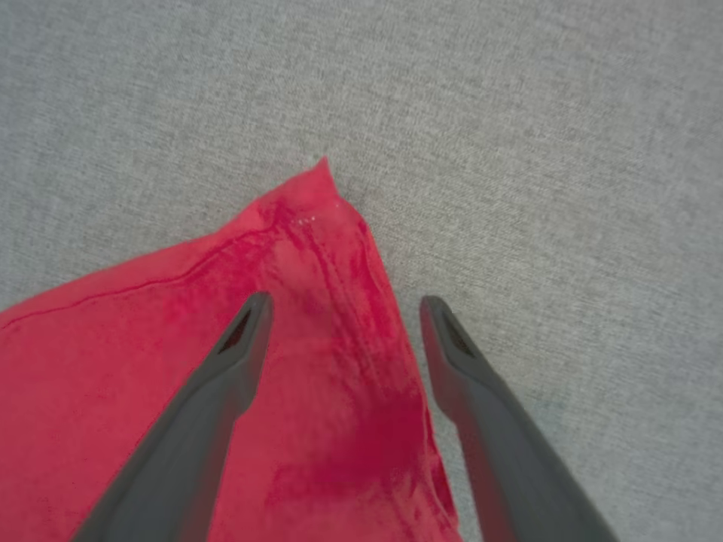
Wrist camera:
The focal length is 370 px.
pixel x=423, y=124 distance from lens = 11.5 centimetres.
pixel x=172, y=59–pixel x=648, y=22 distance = 14.9 centimetres.
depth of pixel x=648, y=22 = 11.6 centimetres.
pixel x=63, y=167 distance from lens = 11.4 centimetres.
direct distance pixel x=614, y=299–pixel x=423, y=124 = 8.3 centimetres.
